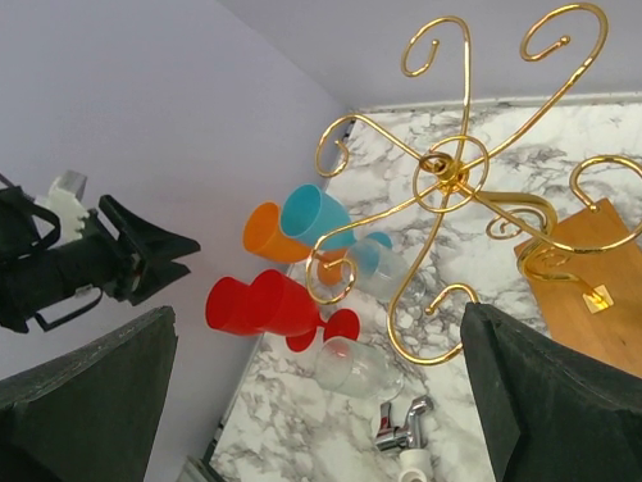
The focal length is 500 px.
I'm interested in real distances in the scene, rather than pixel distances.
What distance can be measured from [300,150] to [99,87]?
372 mm

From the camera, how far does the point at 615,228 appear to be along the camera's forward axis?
1.762 ft

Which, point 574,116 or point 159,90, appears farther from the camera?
point 159,90

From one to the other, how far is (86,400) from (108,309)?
30.10 inches

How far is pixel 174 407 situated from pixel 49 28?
630 mm

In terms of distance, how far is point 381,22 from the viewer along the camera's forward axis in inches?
28.08

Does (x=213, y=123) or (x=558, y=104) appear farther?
(x=213, y=123)

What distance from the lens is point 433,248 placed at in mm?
730

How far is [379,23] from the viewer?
718 mm

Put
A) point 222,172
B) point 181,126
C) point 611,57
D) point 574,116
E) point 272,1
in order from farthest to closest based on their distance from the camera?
point 222,172, point 181,126, point 272,1, point 574,116, point 611,57

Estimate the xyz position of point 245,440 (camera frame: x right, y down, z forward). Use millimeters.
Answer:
(-129, 340, 854)

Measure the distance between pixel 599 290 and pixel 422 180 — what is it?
341 mm

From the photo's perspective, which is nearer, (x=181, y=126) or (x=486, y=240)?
(x=486, y=240)

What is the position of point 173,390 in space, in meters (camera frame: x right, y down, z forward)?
(-0.261, 0.265, 0.894)

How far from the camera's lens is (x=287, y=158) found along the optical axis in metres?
0.965

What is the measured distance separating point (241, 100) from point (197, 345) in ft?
1.447

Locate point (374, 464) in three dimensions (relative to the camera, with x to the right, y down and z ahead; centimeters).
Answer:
(7.2, 29.7, 65.8)

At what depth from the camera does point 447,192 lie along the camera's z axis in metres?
0.336

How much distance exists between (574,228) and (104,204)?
54.0cm

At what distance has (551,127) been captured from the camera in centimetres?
66.8

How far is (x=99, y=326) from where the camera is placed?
2.613ft

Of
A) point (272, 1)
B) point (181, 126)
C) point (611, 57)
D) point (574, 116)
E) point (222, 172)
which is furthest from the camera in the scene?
point (222, 172)

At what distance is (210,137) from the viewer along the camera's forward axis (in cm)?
86.3
